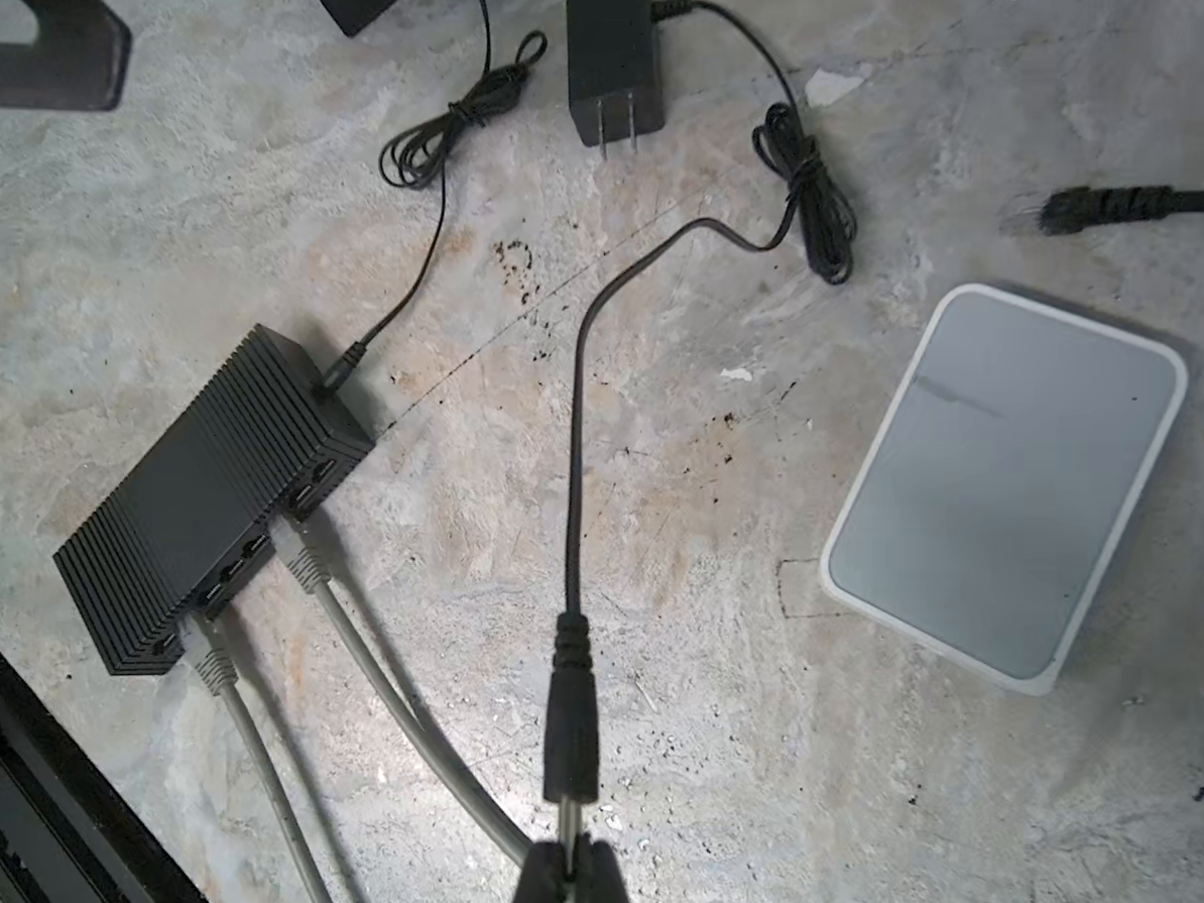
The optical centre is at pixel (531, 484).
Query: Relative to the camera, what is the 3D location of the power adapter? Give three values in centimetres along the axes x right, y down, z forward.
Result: (1.6, -15.7, 26.7)
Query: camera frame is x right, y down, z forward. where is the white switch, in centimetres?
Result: (13.1, 0.0, 20.5)
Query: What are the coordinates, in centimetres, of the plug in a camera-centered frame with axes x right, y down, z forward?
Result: (0.1, 3.2, 10.1)
